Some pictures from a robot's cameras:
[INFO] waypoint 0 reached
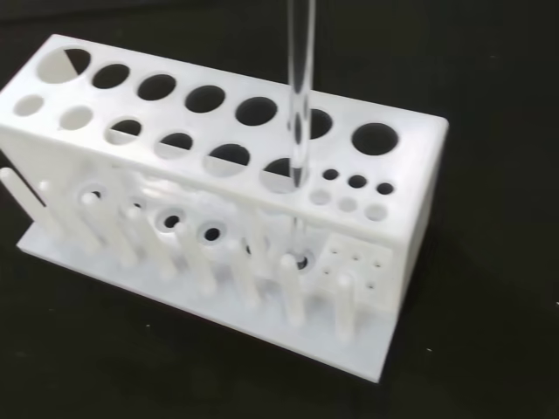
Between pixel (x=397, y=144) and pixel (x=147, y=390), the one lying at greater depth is pixel (x=147, y=390).
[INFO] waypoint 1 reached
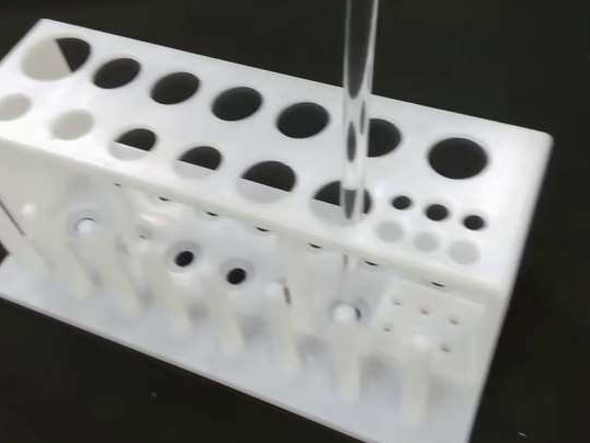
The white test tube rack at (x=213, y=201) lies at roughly 23.5 centimetres from the camera.
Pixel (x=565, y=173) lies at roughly 33.9 centimetres from the camera.
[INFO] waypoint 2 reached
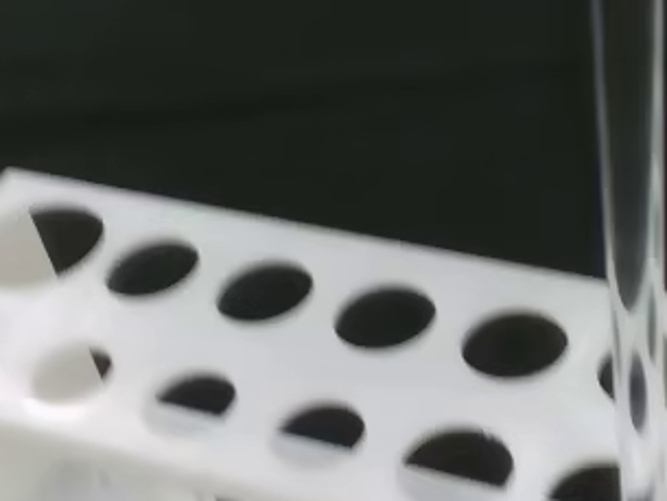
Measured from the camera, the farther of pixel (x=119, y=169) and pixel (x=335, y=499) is pixel (x=119, y=169).
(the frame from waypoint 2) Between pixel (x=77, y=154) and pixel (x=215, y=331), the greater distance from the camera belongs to pixel (x=77, y=154).
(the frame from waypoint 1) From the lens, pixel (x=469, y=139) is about 24.2 centimetres away.
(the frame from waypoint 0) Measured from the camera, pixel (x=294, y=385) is 27.3 centimetres away.
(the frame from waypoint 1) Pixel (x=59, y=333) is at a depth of 31.2 centimetres.
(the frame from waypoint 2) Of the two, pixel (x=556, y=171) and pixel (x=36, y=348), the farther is pixel (x=556, y=171).
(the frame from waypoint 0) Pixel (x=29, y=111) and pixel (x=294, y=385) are 20.0 centimetres apart.
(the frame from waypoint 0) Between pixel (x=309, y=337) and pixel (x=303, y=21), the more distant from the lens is pixel (x=309, y=337).
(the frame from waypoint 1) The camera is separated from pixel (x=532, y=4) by 41.8 centimetres.
